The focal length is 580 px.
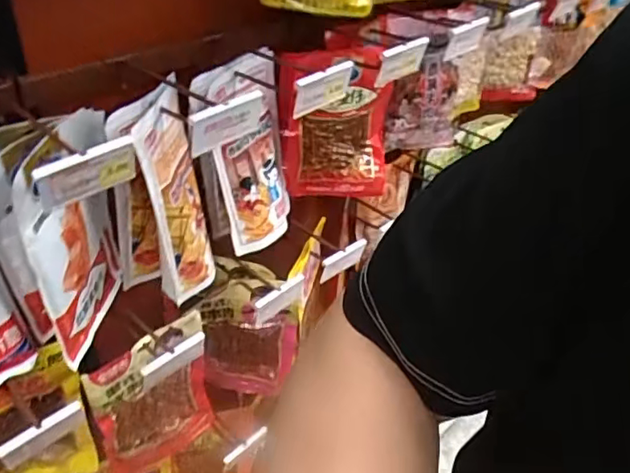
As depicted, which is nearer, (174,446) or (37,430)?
(37,430)

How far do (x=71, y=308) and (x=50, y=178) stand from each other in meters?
0.246

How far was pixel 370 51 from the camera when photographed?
777mm

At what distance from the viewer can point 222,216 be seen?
80.7 centimetres

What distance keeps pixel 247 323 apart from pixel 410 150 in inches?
18.95

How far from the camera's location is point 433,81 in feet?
3.442

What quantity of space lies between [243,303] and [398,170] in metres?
0.454

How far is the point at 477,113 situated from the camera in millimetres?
1289

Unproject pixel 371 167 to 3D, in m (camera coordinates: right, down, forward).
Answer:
(0.086, -0.104, 0.875)

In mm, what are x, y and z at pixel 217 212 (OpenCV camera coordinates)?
(-138, -33, 813)

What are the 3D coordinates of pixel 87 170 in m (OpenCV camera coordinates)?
(-0.185, -0.053, 0.469)

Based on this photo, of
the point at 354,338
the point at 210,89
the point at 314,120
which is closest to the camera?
the point at 354,338

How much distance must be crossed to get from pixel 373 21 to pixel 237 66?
0.239 meters

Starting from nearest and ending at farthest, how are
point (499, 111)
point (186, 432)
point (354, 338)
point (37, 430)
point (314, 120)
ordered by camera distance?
point (354, 338)
point (37, 430)
point (314, 120)
point (186, 432)
point (499, 111)

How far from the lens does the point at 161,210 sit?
2.074ft

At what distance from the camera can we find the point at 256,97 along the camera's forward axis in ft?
1.830

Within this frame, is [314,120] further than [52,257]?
Yes

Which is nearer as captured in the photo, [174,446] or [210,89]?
[210,89]

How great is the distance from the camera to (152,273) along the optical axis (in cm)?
74.2

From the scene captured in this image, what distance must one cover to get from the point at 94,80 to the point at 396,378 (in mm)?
547

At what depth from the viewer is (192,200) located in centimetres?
70.1

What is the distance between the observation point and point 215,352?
2.988 ft

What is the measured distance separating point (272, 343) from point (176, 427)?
188 mm
